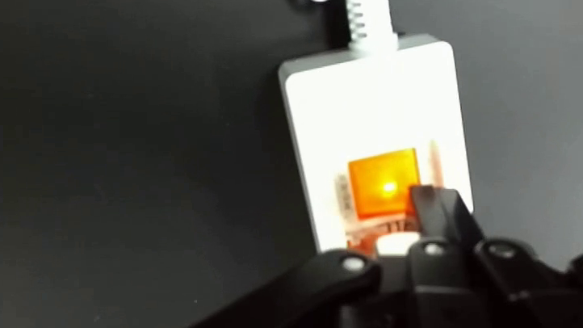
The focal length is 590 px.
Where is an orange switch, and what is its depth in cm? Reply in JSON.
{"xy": [383, 182], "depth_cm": 17.7}
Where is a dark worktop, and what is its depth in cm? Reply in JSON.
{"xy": [52, 133], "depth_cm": 19.5}
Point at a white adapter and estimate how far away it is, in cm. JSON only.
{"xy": [371, 102], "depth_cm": 17.1}
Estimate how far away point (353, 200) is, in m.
0.178
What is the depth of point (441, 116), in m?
0.174
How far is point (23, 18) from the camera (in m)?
0.184
